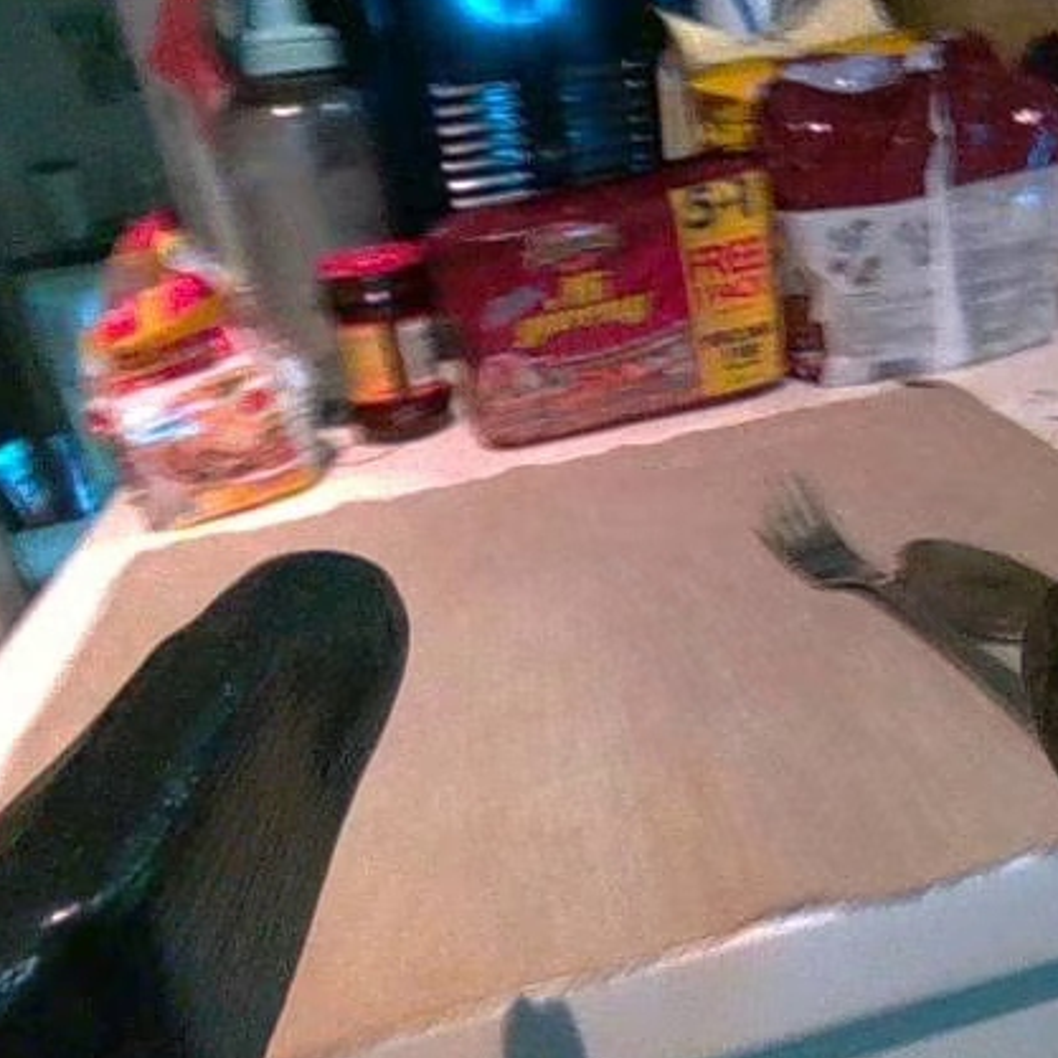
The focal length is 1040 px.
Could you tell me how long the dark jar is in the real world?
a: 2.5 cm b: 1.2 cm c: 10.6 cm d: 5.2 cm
c: 10.6 cm
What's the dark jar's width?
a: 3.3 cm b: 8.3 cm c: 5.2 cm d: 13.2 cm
c: 5.2 cm
